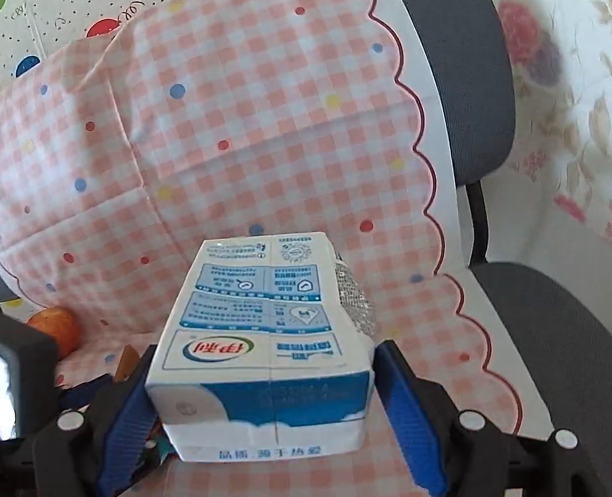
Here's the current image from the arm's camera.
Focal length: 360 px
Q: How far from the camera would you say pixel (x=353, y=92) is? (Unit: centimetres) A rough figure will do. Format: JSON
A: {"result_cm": 31}
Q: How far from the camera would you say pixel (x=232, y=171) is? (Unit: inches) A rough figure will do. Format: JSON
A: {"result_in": 13}
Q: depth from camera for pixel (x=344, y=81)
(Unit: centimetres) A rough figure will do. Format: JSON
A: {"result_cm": 31}
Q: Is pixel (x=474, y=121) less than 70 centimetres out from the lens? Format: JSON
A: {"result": true}
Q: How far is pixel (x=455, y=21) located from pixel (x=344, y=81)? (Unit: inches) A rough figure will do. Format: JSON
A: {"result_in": 6}
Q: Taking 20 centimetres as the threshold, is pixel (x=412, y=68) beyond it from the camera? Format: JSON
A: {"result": true}
